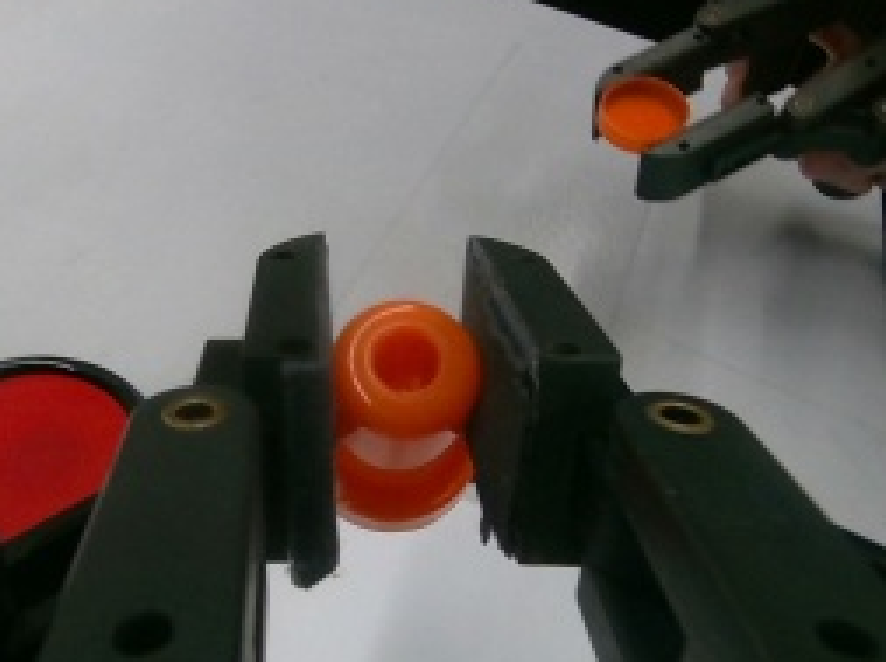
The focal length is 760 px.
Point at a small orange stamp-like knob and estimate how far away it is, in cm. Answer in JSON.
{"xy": [407, 369], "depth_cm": 10.2}
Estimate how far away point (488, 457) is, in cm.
9.2
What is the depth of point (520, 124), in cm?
36.2
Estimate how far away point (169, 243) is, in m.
0.273
